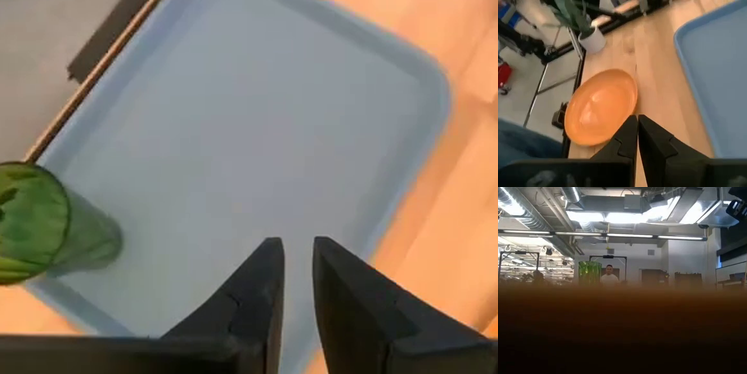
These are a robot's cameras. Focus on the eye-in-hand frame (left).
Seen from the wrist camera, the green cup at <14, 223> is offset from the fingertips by 0.20 meters to the left.
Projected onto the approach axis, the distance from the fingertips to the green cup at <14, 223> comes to 0.20 meters.
